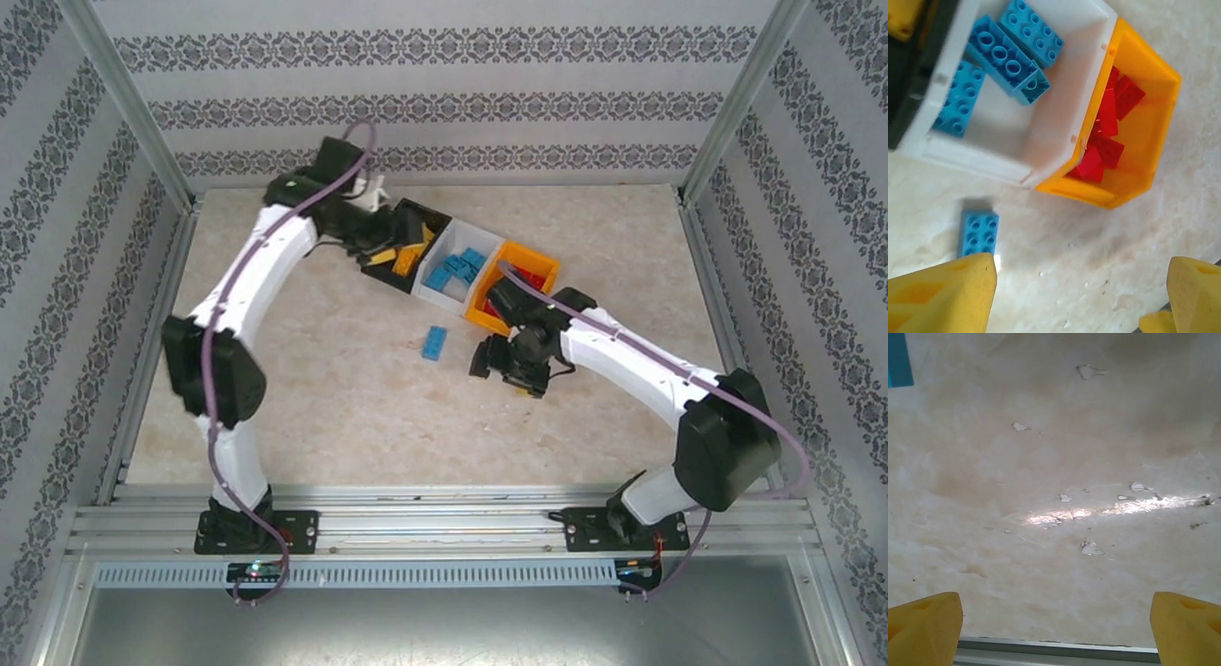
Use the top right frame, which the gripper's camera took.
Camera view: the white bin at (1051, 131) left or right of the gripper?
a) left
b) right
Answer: a
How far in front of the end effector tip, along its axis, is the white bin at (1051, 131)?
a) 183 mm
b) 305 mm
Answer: a
